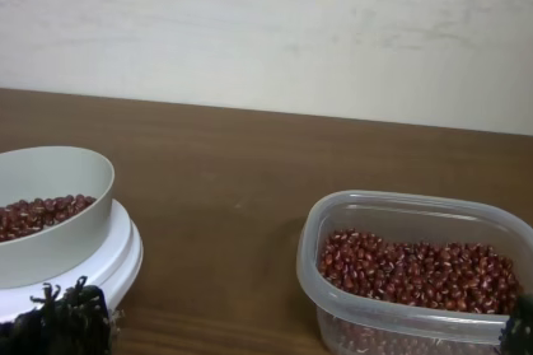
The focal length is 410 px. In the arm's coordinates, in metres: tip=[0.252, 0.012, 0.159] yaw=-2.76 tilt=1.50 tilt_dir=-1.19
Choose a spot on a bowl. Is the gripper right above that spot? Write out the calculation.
Bowl: at (51, 172)
Going straight down, the gripper lands: below the picture
Error right in the picture: about -0.208 m
Error up in the picture: about 0.215 m
Picture right, in the arm's axes = (cos(yaw), sin(yaw)) = (cos(-2.76), sin(-2.76)) = (-0.928, -0.372)
Picture up, in the arm's axes = (-sin(yaw), cos(yaw)) = (0.372, -0.928)
Move = error right * picture right + error up * picture up = -0.208 * (-0.928, -0.372) + 0.215 * (0.372, -0.928) = (0.273, -0.122) m
Target = tip + move = (0.252, 0.012) + (0.273, -0.122) = (0.525, -0.110) m
Distance to move = sqrt(0.273^2 + (-0.122)^2) = 0.299 m
Lined up (within 0.02 m)? 0.299 >= 0.02, so no
